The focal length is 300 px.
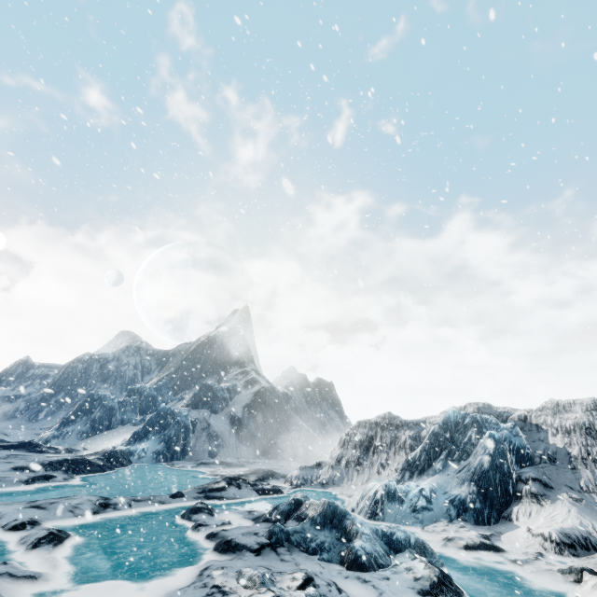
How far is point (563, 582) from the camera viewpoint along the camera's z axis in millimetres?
7438

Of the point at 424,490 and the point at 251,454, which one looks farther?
the point at 251,454

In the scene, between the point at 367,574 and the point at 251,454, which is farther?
the point at 251,454

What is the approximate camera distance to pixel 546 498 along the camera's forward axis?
1233 cm

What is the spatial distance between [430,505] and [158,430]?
31.9 metres

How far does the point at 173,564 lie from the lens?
7836 millimetres

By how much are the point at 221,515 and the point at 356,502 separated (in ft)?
20.4

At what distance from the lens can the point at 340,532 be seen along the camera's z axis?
8.57 m

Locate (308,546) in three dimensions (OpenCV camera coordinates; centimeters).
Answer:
(27, 673, 812)

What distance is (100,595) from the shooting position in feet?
19.0

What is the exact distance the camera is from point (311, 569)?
23.1ft

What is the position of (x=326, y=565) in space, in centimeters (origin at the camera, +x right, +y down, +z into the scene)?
(71, 668, 746)

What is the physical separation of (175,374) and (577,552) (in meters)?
59.8

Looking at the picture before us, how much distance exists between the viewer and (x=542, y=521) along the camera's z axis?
11.2 metres

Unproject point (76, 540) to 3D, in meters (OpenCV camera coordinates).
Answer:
(-6.34, 6.90, 8.51)

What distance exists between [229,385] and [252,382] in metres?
5.18

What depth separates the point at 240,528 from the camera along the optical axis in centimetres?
933

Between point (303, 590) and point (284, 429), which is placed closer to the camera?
point (303, 590)

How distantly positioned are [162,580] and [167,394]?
5280 cm

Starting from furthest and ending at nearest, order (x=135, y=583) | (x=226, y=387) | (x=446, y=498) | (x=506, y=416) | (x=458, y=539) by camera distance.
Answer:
(x=226, y=387), (x=506, y=416), (x=446, y=498), (x=458, y=539), (x=135, y=583)

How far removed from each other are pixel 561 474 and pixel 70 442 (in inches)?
1846

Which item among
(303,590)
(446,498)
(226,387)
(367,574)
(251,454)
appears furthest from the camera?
(226,387)

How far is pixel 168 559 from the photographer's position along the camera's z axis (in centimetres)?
821
